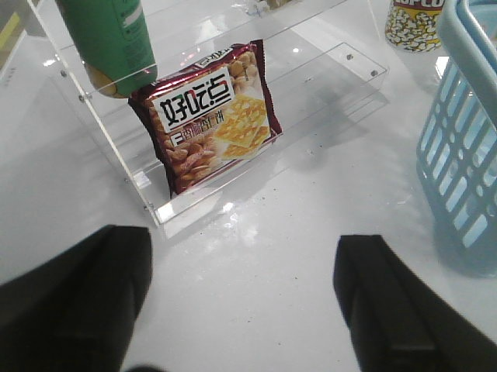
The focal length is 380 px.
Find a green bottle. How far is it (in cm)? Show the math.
Location: (109, 43)
Edges: (79, 53), (146, 27)
Size in the image = √((146 - 79)² + (53 - 27)²) = 72 px
Real size ≈ 6.3 cm
Depth = focal length × real size / size in the image = 380 × 6.3 / 72 = 33.2 cm
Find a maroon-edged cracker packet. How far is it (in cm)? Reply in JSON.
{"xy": [213, 116], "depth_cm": 37.6}
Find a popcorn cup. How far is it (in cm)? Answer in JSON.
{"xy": [411, 23], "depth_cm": 53.4}
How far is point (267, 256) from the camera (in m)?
0.378
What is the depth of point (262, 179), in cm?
43.4
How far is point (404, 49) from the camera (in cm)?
56.9
